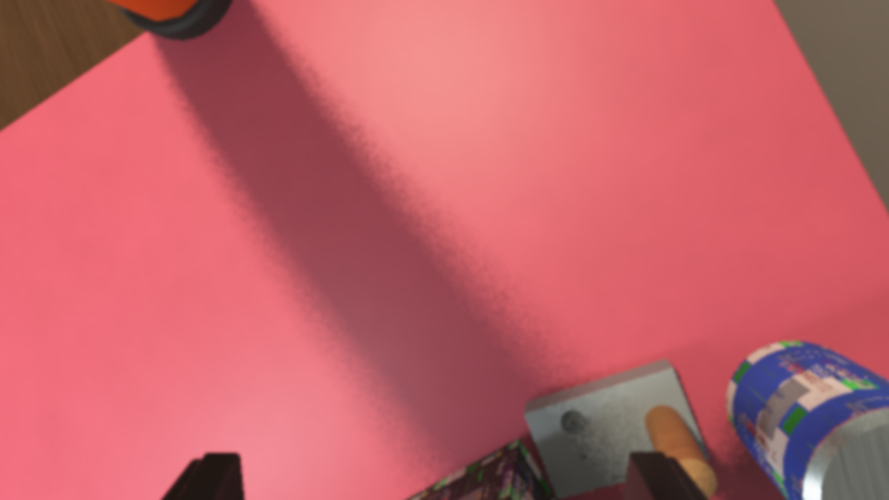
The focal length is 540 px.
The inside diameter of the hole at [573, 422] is 1.5 cm.
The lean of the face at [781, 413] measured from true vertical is 0°.
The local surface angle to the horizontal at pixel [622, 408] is 0°.
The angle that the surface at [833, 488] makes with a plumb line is 90°.
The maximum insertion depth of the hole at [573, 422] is 1.0 cm.
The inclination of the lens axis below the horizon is 77°.
